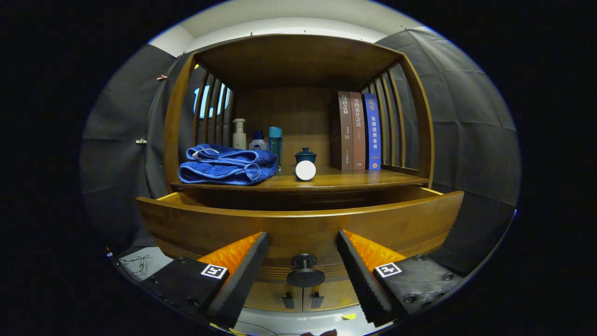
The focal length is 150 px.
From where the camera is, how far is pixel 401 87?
2.245 feet

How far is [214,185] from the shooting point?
22.5 cm

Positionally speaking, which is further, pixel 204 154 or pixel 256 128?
pixel 256 128

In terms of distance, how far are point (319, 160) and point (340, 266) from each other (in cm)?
47.5

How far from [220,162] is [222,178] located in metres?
0.03

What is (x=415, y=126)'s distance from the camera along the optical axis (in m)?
0.68

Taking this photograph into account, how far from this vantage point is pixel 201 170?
230mm

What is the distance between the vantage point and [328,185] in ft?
0.77

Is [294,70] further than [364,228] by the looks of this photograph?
Yes

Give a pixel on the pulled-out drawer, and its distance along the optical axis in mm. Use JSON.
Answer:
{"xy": [298, 224], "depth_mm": 134}

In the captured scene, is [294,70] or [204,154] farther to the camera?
[294,70]

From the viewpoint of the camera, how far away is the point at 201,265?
0.201 feet

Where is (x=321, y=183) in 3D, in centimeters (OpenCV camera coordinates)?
(3.0, 1.8, 25.0)

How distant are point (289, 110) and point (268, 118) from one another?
89 millimetres

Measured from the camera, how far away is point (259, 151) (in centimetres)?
27.1

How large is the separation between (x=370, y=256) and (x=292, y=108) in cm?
58.9

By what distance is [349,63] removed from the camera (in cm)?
32.2

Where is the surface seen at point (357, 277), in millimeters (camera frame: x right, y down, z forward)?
(36, 78, 73)
